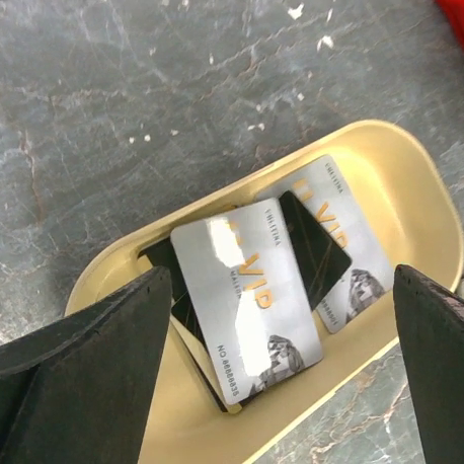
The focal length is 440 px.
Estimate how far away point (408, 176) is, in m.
0.239
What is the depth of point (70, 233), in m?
0.195
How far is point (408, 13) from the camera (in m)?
0.291
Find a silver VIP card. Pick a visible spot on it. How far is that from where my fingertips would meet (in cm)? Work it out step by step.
Where the fingertips would meet: at (280, 277), depth ≈ 14.9 cm
Silver VIP card: at (233, 246), depth ≈ 21.1 cm
Forward = object depth − fingertip depth = 21.1 − 14.9 = 6.2 cm
Right of the fingertips ≈ -2.4 cm
Down from the fingertips ≈ -0.7 cm
Total distance = √(forward² + right² + down²) = √(6.2² + (-2.4)² + (-0.7)²) = 6.7 cm
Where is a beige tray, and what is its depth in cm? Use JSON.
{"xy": [195, 434], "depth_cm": 19.7}
